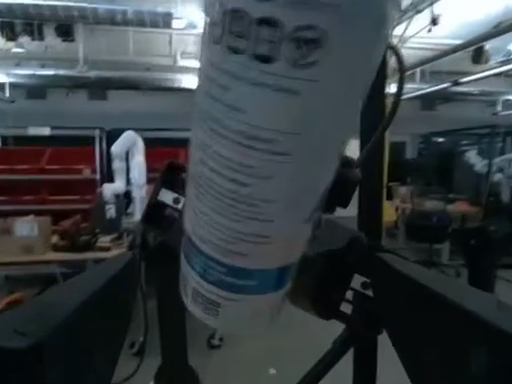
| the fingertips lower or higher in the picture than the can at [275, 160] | lower |
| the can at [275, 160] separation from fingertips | 40 mm |
